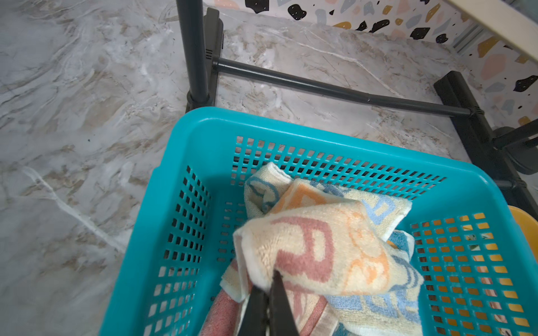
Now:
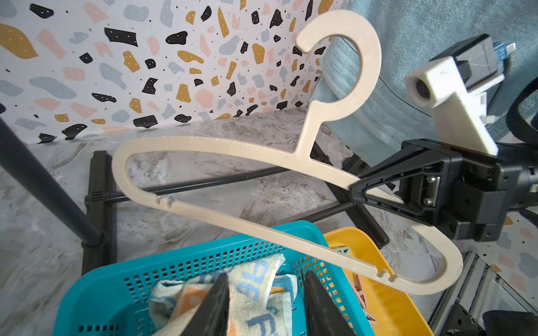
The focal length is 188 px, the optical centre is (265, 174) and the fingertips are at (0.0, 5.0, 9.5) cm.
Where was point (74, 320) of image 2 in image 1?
[185, 152]
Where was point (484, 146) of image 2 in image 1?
out of view
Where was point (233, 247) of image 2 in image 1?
[371, 157]
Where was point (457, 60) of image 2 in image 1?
out of view
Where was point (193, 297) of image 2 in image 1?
[306, 197]
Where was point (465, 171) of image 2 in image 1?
out of view
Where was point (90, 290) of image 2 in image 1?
[203, 128]
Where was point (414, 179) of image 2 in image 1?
out of view
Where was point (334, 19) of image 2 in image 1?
out of view
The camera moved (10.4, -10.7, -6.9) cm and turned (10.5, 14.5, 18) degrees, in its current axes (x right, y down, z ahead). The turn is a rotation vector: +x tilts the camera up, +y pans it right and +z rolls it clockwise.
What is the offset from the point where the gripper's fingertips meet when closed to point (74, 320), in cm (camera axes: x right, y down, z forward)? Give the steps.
Match in image 1: (185, 152)
Lens distortion: small, but non-square pixels can throw off triangulation
Depth ≈ 19.7 cm
Right of the camera ≈ -20.2 cm
Down from the camera ≈ 14.3 cm
Offset = (right, down, depth) − fingertips = (-20.2, 14.3, 19.7) − (0.0, 5.0, 9.5) = (-20.2, 9.3, 10.2) cm
Between the fingers? no
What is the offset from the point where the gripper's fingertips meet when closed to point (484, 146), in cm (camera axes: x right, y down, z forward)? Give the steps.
Match in image 1: out of view, so can't triangulate
Depth ≈ 15.0 cm
Right of the camera = (x − centre x) × depth ÷ focal length = (484 − 265) × 15.0 ÷ 188 = 17.5 cm
Down from the camera = (y − centre y) × depth ÷ focal length = (146 − 174) × 15.0 ÷ 188 = -2.2 cm
Offset = (right, down, depth) − fingertips = (17.5, -2.2, 15.0) − (0.0, 5.0, 9.5) = (17.5, -7.2, 5.5) cm
Between the fingers? no
